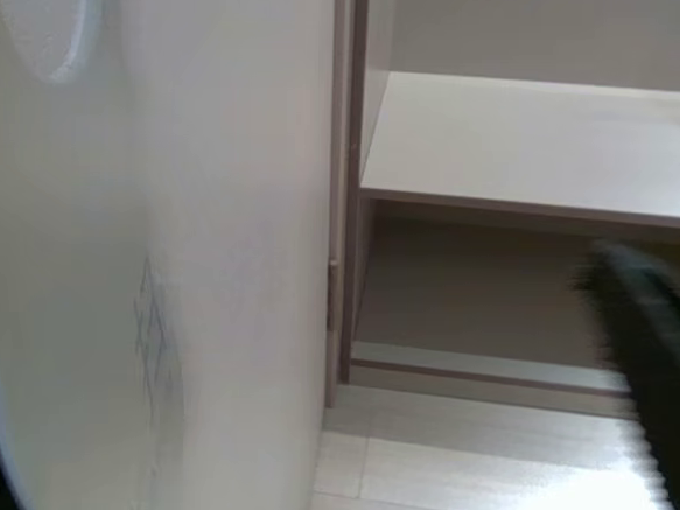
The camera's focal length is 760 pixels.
The point at (523, 409) appears at a camera distance of 1.4m.
The point at (558, 329) appears at a camera distance of 1.5m.
The point at (327, 146) appears at a camera distance of 1.0m.
The point at (335, 396) appears at a camera distance of 1.3m.
The point at (408, 28) appears at a camera distance of 1.5m.
